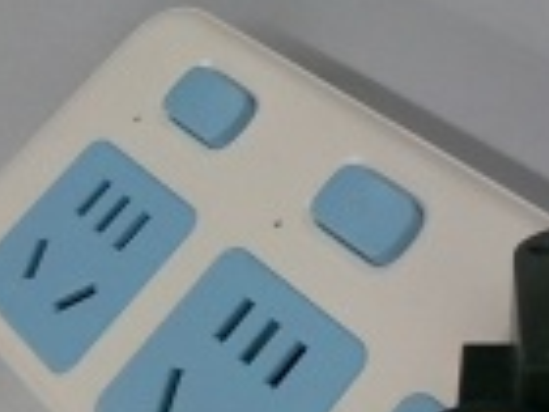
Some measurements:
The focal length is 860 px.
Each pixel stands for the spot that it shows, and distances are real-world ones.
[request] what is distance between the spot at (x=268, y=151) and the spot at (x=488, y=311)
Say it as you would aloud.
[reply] Five centimetres.
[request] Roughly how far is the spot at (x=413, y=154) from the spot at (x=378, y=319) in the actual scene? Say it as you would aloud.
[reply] Three centimetres.
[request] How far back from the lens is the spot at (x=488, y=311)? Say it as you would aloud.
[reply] Twelve centimetres.
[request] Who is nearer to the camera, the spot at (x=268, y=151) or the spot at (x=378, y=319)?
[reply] The spot at (x=378, y=319).
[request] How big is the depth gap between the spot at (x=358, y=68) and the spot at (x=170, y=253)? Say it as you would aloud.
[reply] Four centimetres.
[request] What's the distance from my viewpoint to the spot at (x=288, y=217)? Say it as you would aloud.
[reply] Fourteen centimetres.
